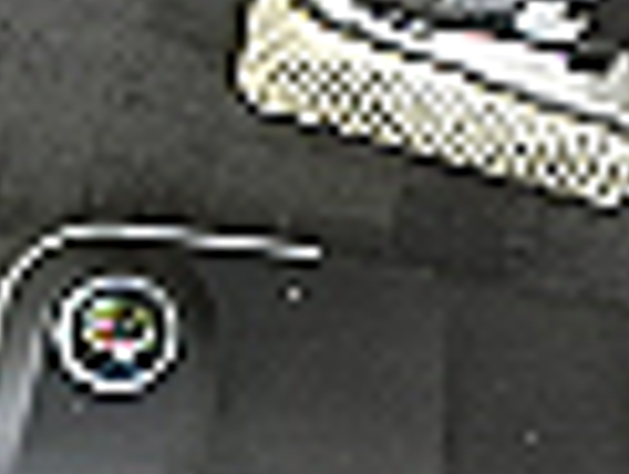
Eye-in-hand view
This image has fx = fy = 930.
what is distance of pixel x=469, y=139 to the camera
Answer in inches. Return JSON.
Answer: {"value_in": 30.5}
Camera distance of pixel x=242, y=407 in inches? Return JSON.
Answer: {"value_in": 18.5}
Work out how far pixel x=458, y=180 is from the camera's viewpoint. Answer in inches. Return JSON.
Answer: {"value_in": 33.0}
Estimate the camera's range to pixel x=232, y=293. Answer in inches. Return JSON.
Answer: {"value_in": 19.2}
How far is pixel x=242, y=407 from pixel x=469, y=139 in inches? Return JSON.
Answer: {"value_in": 15.1}
